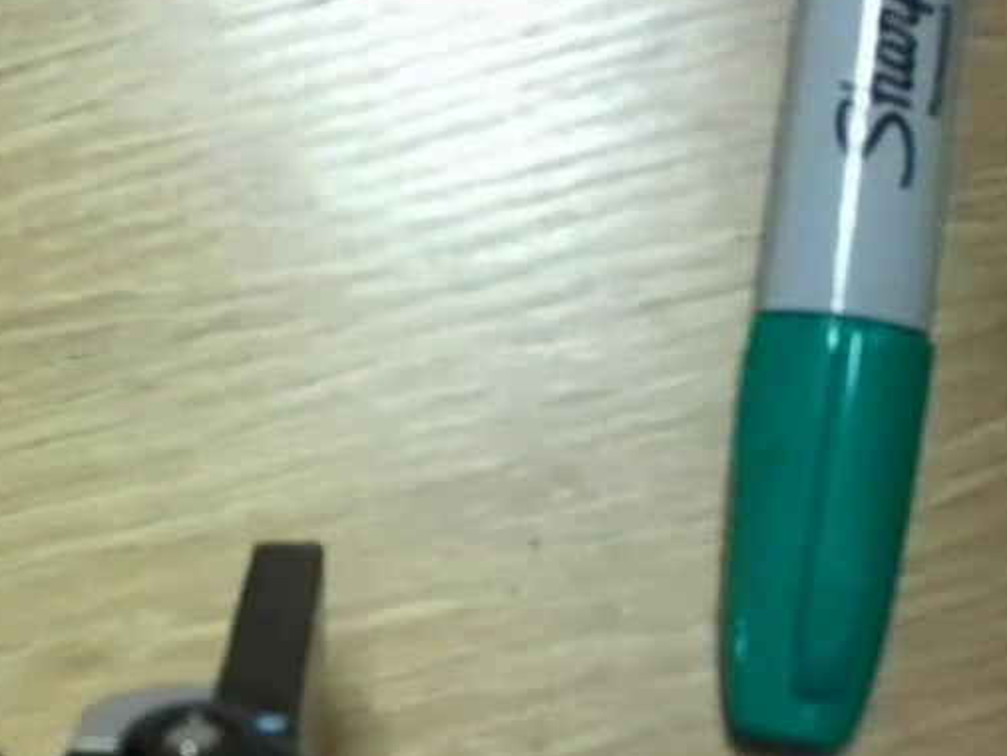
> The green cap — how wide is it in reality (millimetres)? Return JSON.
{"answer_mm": 21}
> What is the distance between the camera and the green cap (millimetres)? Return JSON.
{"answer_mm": 175}
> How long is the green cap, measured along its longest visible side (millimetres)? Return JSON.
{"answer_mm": 53}
